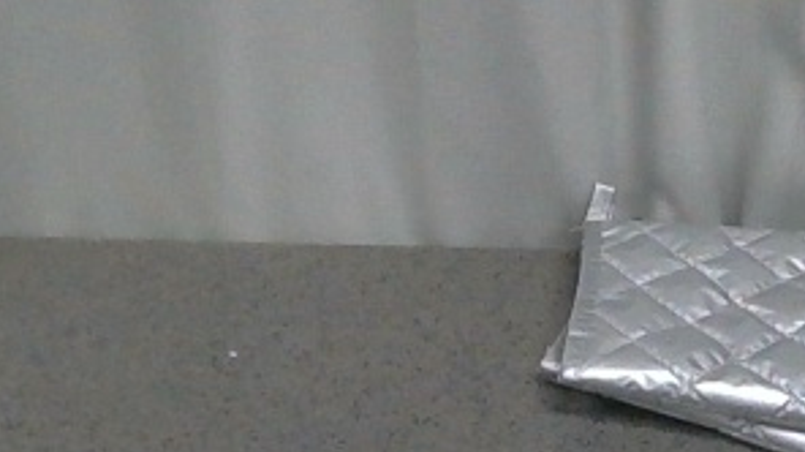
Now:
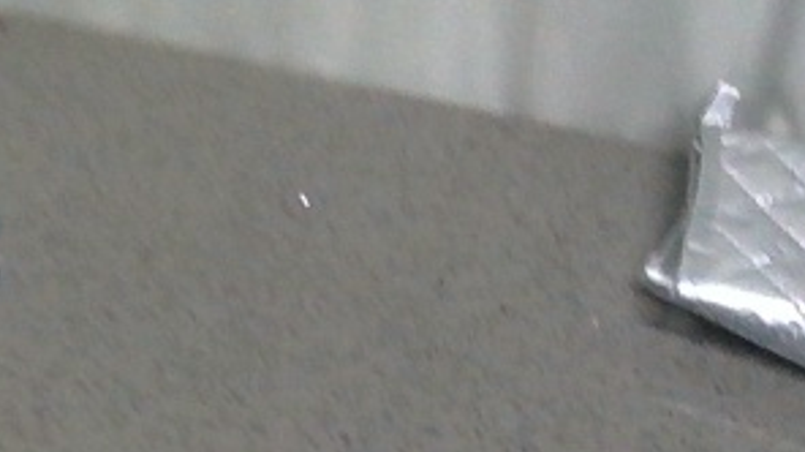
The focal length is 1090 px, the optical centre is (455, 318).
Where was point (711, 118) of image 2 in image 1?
[592, 215]
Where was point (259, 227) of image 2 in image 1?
[194, 385]
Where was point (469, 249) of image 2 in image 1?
[383, 371]
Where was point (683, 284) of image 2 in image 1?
[568, 368]
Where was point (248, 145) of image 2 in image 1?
[183, 315]
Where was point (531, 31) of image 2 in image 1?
[418, 170]
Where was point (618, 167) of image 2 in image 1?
[521, 274]
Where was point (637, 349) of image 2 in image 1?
[541, 434]
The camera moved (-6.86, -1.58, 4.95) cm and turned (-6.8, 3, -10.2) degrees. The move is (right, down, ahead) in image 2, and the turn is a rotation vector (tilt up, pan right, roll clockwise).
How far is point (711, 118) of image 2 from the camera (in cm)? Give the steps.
Same point in image 1: (592, 215)
Lens distortion: small
Corrected for the turn = (592, 215) rotated by (6.8, -3, 10.2) degrees = (564, 105)
Parallax in x = 564 − 711 = -147 px
Pixels from centre = 564 − 455 = 109 px
Depth = (focal length × move right − pixels from centre × move ahead) ÷ parallax = (1090 × (-6.86) − 109 × 4.95) ÷ (-147) = (-7477.4 − 539.55) ÷ (-147) = -8016.95 ÷ (-147) = 54.5 cm
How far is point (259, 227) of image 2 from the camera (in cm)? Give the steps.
Same point in image 1: (194, 385)
Lens distortion: small
Corrected for the turn = (194, 385) rotated by (6.8, -3, 10.2) degrees = (136, 203)
Parallax in x = 136 − 259 = -123 px
Pixels from centre = 136 − 455 = -319 px
Depth = (focal length × move right − pixels from centre × move ahead) ÷ parallax = (1090 × (-6.86) − (-319) × 4.95) ÷ (-123) = (-7477.4 − (-1579.05)) ÷ (-123) = -5898.35 ÷ (-123) = 48.0 cm
